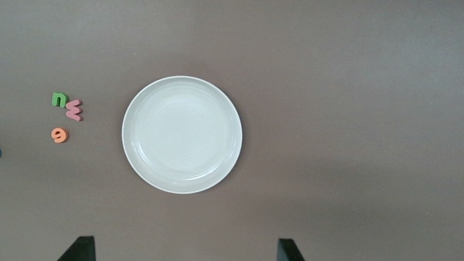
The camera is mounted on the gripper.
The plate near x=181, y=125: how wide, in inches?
7.8
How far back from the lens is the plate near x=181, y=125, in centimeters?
52.9
